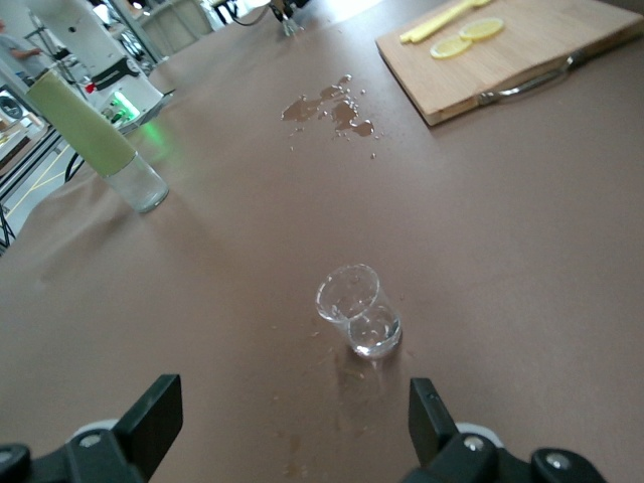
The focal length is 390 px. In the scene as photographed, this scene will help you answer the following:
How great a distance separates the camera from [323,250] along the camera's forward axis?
403 millimetres

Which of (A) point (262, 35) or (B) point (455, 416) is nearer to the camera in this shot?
(B) point (455, 416)

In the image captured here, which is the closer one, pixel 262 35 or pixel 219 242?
pixel 219 242

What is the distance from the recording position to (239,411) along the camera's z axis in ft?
1.034

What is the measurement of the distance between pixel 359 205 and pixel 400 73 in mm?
254

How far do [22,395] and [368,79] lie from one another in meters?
0.650

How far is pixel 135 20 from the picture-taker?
1611 mm

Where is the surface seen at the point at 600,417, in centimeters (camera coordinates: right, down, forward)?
(15.1, 9.5, 21.1)

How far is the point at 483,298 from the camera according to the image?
0.947 feet

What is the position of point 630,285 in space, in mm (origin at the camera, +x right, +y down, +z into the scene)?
(198, 27, 250)

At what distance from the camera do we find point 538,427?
8.67 inches

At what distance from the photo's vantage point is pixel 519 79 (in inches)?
17.24

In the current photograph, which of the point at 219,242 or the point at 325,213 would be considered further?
the point at 219,242

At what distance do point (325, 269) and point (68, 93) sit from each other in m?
0.476

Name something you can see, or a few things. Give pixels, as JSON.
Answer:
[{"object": "round glass", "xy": [359, 313]}]

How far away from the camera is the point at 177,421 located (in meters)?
0.147

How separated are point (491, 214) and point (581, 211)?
0.066 metres

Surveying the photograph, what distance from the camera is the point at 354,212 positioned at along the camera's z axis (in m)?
0.421
